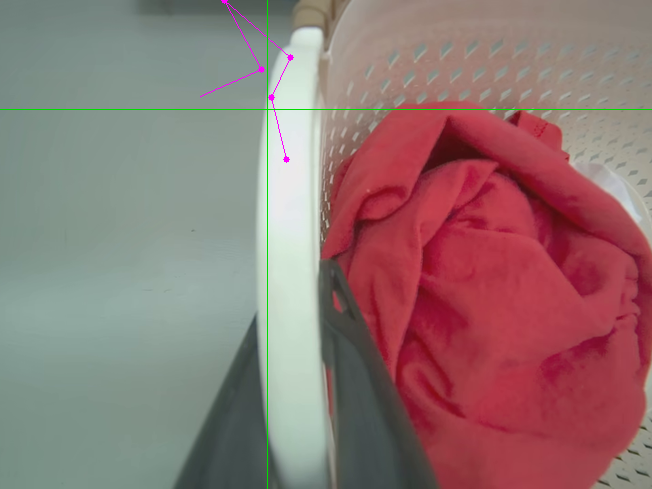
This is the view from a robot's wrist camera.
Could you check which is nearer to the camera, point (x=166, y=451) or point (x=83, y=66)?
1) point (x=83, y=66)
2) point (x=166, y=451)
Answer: 2
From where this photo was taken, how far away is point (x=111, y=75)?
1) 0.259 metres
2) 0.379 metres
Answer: 2
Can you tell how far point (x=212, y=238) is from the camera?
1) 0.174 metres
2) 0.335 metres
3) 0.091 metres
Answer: 2
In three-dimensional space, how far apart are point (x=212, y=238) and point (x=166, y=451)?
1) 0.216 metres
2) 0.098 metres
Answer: 1
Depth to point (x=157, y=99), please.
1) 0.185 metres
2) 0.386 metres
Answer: 2
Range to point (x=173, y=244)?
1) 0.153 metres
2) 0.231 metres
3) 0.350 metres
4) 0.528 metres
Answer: 3
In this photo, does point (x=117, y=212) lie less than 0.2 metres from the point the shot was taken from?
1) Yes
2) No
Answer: 2
